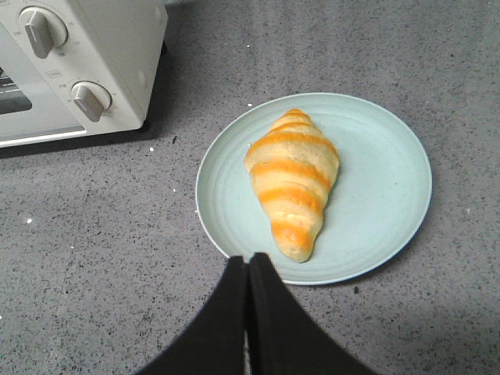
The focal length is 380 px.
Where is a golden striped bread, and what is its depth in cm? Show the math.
Pixel: (292, 163)
Edge pixels: (260, 201), (337, 168)
Size in pixels = √((337 - 260)² + (201 - 168)²) = 84 px
Physical size ≈ 7.3 cm
Depth = focal length · physical size / size in pixels = 380 · 7.3 / 84 = 33.0 cm
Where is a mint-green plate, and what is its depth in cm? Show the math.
Pixel: (376, 210)
Edge pixels: (213, 141), (414, 231)
Size in pixels = √((414 - 213)² + (231 - 141)²) = 220 px
Physical size ≈ 19.8 cm
Depth = focal length · physical size / size in pixels = 380 · 19.8 / 220 = 34.2 cm
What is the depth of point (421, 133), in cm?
36.7
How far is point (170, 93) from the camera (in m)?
0.479
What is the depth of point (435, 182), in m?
0.334
